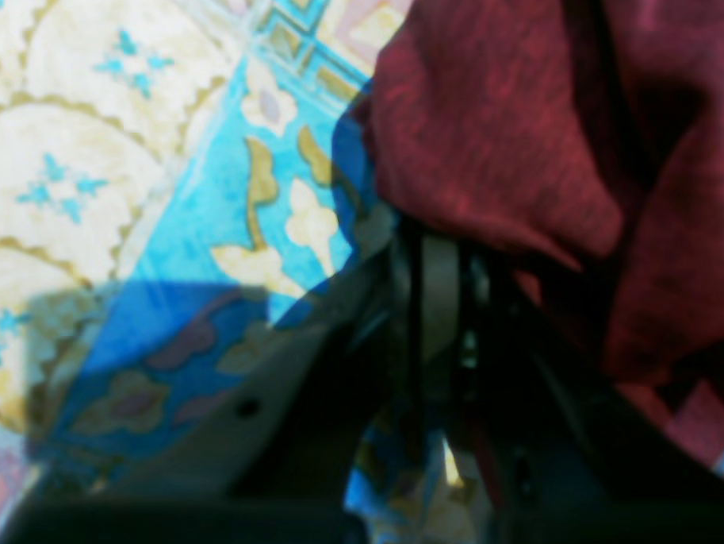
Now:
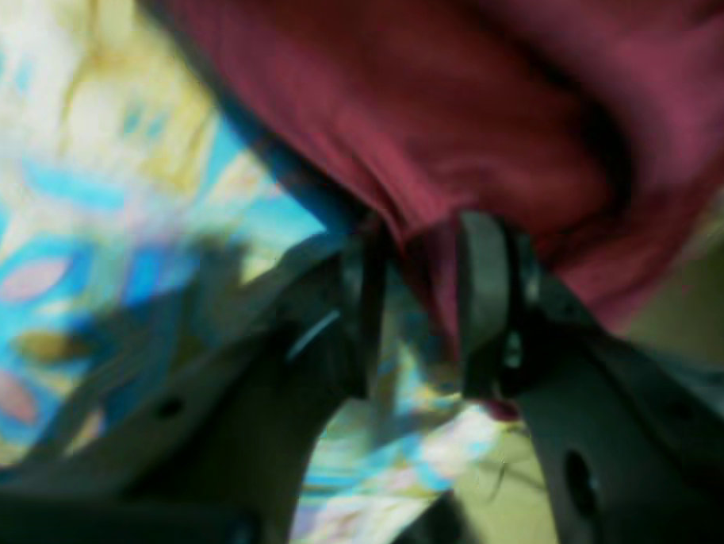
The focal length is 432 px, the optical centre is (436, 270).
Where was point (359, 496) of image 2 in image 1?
out of view
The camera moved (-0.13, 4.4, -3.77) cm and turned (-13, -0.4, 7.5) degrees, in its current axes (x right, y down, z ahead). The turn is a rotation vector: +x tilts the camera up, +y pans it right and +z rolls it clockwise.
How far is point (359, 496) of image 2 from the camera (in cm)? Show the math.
Same point in image 1: out of view, so can't triangulate
Depth by eye ≈ 16.7 cm
